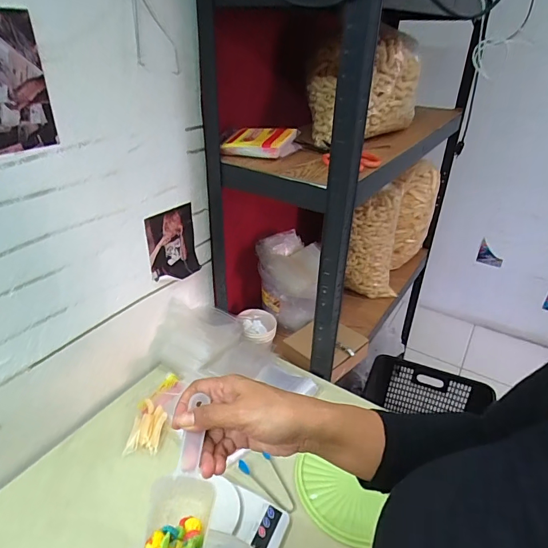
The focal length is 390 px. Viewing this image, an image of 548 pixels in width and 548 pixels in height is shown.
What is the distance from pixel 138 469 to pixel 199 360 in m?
0.23

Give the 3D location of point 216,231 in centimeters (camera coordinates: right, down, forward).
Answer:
(-12.7, -9.3, 87.5)

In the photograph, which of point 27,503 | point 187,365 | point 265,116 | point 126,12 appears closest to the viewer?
point 126,12

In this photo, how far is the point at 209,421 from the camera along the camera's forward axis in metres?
0.34

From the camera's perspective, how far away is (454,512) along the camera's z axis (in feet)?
0.78

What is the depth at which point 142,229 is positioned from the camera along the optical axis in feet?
2.35

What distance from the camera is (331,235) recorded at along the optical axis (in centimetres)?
70.3

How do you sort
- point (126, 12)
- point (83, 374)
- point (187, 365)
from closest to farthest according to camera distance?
point (126, 12) → point (83, 374) → point (187, 365)

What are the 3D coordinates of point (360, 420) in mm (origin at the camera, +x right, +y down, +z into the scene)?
(80, 135, 365)

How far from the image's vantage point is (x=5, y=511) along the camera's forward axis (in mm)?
591

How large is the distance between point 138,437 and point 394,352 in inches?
46.57

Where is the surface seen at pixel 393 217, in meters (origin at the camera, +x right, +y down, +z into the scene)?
(0.334, -0.159, 1.106)

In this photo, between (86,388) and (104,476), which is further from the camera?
(86,388)

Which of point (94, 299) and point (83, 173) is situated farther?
point (94, 299)

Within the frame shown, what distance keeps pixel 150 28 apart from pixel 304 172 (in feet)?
1.02

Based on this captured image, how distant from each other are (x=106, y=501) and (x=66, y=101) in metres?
0.60

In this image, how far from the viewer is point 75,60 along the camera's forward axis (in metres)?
0.54

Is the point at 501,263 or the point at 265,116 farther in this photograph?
the point at 501,263

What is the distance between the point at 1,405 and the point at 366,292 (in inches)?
37.31

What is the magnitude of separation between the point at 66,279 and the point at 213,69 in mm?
397

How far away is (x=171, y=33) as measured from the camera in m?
0.63

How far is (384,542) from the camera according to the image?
26.4 centimetres

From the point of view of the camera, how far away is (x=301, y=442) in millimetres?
348
